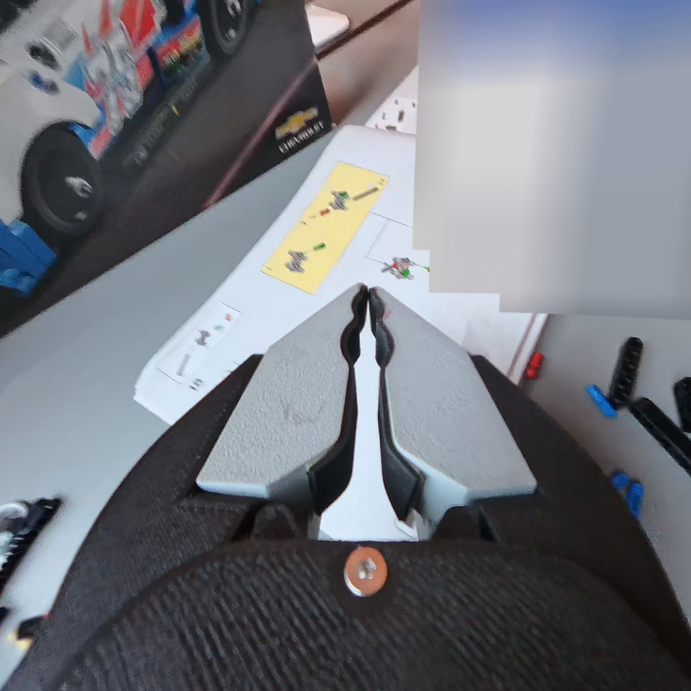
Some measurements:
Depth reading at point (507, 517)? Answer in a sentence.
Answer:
It's about 6.0 centimetres away.
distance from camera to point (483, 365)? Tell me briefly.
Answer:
About 9.1 centimetres from the camera.
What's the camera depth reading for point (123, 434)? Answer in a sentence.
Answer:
The camera is 21.3 centimetres from point (123, 434).
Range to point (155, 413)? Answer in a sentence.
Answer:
That's 21.5 centimetres.
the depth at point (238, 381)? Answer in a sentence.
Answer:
The camera is 9.0 centimetres from point (238, 381).
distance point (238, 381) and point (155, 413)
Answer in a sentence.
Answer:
My estimate is 15.2 centimetres.
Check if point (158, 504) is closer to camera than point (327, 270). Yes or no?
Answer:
yes
